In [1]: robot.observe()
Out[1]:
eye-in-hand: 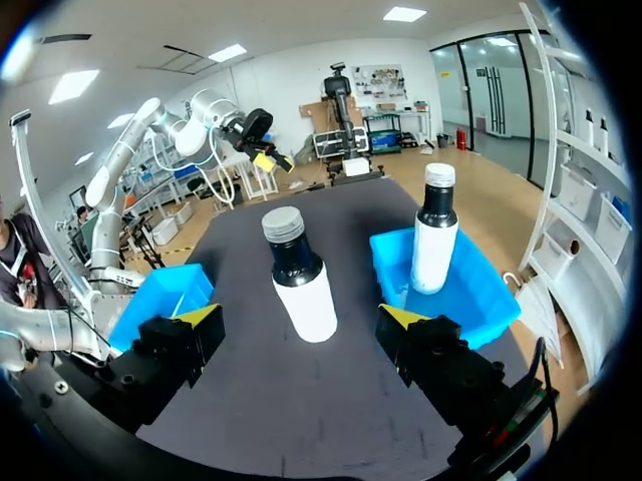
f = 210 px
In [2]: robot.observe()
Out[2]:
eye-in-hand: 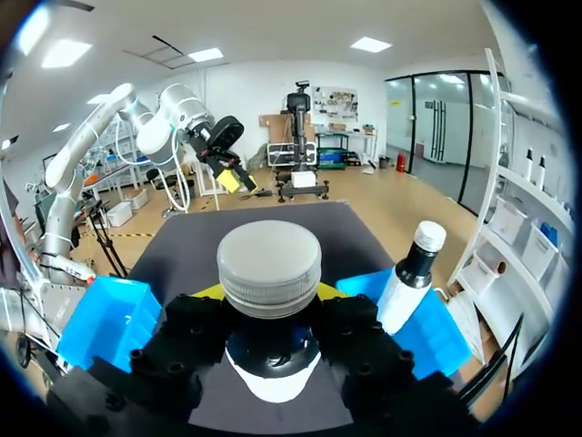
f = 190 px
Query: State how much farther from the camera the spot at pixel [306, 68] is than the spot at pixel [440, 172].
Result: 2.2 ft
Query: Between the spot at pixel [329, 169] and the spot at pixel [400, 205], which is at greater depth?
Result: The spot at pixel [329, 169]
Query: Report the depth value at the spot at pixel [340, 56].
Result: 9.7 ft
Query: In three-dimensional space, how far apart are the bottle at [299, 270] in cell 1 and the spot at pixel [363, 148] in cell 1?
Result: 12.2 ft
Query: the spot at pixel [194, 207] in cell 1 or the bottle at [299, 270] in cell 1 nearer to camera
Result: The bottle at [299, 270] in cell 1
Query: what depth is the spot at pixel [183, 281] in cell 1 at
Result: 1.4 ft
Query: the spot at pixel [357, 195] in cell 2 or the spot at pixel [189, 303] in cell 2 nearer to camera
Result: The spot at pixel [189, 303] in cell 2
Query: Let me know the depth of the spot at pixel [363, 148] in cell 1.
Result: 11.3 ft
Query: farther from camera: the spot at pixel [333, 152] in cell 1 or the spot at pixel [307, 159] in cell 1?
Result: The spot at pixel [307, 159] in cell 1
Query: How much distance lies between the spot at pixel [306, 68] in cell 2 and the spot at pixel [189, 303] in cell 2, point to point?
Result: 15.1 ft
